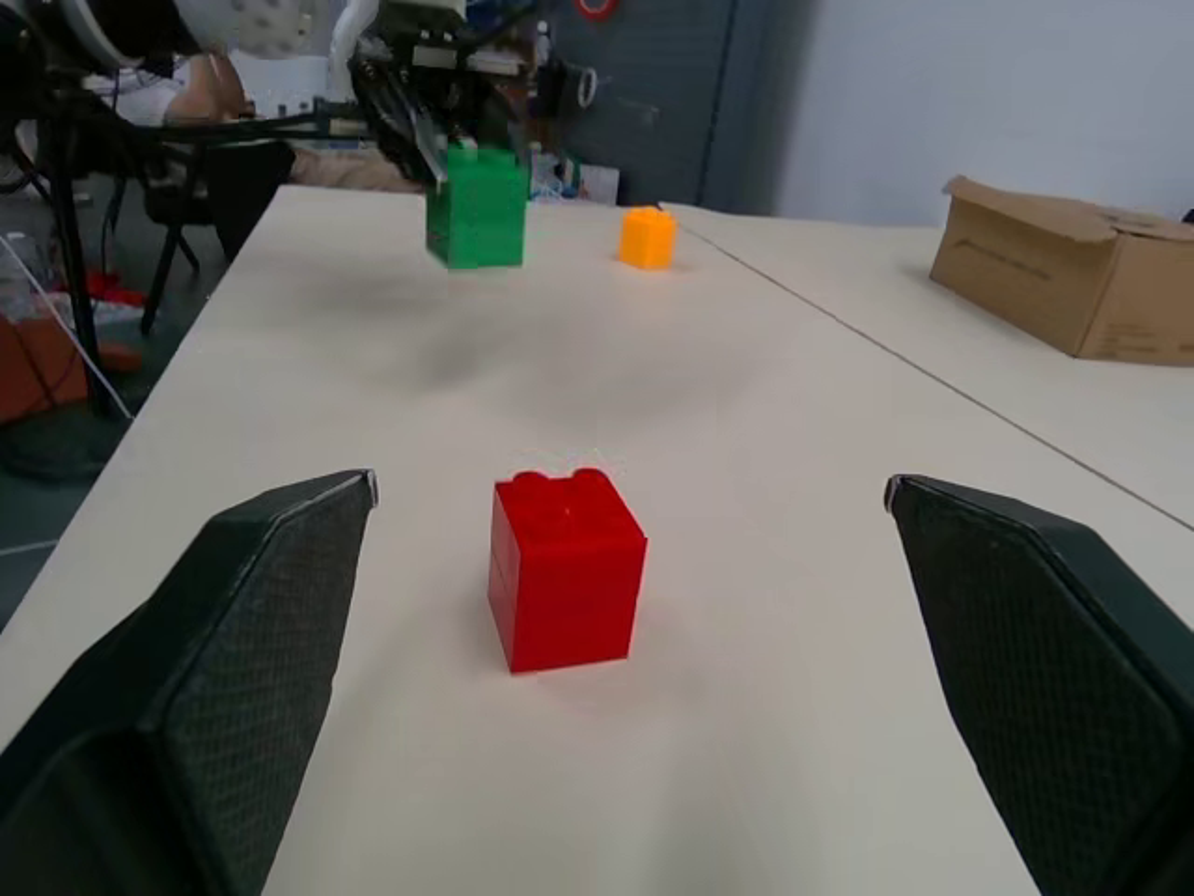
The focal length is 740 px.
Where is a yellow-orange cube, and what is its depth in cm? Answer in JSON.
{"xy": [648, 232], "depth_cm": 55.6}
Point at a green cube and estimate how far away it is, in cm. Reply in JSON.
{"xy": [474, 210], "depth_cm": 30.4}
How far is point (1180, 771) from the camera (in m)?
0.054
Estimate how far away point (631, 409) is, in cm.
32.6
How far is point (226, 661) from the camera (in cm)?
6.0
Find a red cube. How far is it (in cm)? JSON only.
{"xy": [569, 546], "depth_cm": 17.2}
